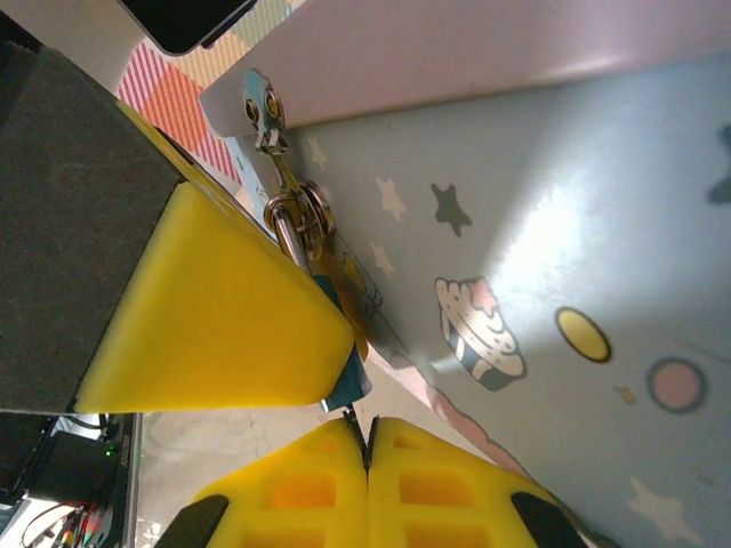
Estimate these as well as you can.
In terms of depth, which comes first from the camera: the padlock or the spot at x=105, y=322? Answer in a sentence. Don't guess: give 'n/a' if it isn't shown. I'd say the spot at x=105, y=322.
What's the camera depth reading for the spot at x=177, y=506 (cm)? Answer in a sentence. It's roughly 32 cm from the lens.
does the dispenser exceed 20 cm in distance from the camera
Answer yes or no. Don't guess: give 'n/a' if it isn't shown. n/a
